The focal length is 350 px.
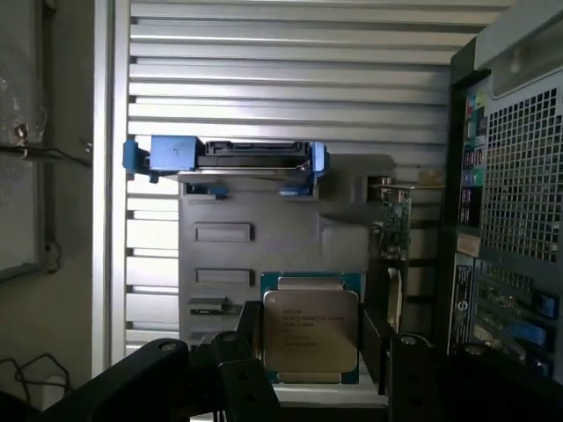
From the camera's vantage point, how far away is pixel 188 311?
0.335m

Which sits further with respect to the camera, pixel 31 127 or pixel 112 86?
pixel 31 127

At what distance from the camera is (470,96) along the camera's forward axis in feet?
1.051

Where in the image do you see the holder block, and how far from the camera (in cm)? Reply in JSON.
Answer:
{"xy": [219, 254], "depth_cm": 35.1}

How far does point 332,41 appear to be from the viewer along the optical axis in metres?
0.348

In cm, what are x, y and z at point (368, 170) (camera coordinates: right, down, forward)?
(8.8, -4.5, 34.8)

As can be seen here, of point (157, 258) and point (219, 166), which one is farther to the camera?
point (157, 258)

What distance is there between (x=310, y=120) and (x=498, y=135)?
0.551ft

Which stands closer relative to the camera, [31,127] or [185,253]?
[185,253]

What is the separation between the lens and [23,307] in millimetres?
1233

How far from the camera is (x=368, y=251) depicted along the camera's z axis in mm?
213

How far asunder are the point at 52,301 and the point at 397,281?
4.394 feet

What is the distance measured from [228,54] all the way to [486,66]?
237mm

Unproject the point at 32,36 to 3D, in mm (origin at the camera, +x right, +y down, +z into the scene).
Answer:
(-771, -555, 1063)

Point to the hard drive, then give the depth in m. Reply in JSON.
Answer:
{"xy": [234, 156], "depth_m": 0.202}

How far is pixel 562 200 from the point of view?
20.7cm

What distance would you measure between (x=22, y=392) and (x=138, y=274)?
1331 millimetres

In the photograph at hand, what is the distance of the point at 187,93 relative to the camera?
35.6 centimetres

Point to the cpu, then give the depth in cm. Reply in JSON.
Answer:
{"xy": [307, 330], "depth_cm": 13.5}

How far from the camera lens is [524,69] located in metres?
0.247
